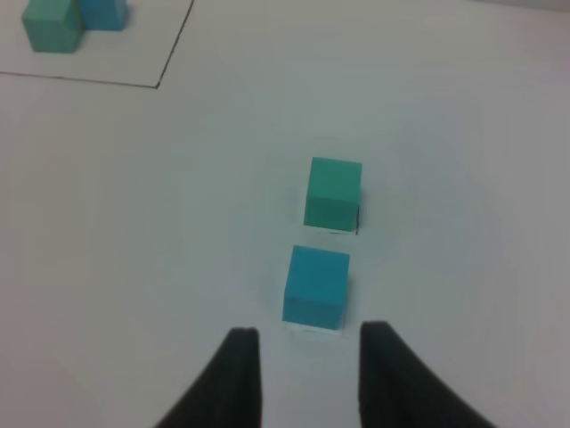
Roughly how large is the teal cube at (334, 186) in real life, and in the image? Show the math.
True span ≈ 5.5 cm
Edges: (330, 228), (338, 160)
Apparent span = √((338 − 330)² + (228 − 160)²) = 68 px
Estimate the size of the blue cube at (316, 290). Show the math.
True span ≈ 5.6 cm
Edges: (311, 326), (323, 250)
Apparent span = √((323 − 311)² + (326 − 250)²) = 77 px
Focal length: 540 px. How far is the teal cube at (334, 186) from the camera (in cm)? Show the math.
Distance from the camera = focal length × true span ÷ apparent span = 540 × 5.5 ÷ 68 = 43.7 cm
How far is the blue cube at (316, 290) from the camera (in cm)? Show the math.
Distance from the camera = focal length × true span ÷ apparent span = 540 × 5.6 ÷ 77 = 39.3 cm
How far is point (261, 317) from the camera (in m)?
0.392
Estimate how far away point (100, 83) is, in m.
0.544
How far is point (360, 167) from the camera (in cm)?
43.4
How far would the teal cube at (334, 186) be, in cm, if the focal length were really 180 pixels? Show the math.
Distance from the camera = focal length × true span ÷ apparent span = 180 × 5.5 ÷ 68 = 14.6 cm
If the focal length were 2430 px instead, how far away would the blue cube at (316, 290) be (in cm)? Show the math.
Distance from the camera = focal length × true span ÷ apparent span = 2430 × 5.6 ÷ 77 = 176.7 cm
